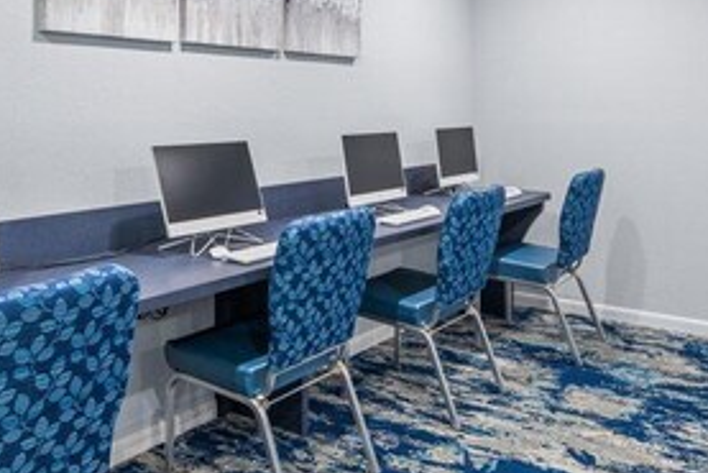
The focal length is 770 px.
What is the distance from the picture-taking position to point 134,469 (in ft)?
9.54

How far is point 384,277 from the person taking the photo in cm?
364

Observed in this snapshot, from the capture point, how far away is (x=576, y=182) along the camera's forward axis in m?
3.99

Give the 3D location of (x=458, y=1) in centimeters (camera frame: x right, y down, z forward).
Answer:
(69, -159, 511)

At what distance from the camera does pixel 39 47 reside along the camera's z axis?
2.51 m

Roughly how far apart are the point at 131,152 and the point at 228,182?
1.38 ft

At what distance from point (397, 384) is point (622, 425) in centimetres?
98

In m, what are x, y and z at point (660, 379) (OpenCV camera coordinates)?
(1.47, 0.66, 4.06)

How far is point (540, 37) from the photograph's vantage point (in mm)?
5069

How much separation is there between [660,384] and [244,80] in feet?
8.07

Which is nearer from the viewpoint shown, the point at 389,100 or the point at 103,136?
the point at 103,136

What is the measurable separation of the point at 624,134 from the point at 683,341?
1.24 metres

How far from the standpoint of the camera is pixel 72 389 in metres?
1.59

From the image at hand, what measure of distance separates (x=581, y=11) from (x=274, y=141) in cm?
241

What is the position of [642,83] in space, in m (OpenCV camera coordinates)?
(1.73, -0.95, 4.79)

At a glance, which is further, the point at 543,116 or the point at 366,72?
the point at 543,116

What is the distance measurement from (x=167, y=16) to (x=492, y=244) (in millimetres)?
1713

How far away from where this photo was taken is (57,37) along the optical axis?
2562 millimetres

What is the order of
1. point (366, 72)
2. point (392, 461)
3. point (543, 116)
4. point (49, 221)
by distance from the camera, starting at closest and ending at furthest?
point (49, 221)
point (392, 461)
point (366, 72)
point (543, 116)

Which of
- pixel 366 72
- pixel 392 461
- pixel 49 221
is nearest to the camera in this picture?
pixel 49 221

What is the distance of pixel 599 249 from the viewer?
5070 millimetres

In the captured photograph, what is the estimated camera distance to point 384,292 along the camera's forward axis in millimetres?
3412

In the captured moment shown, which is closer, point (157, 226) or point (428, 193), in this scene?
point (157, 226)
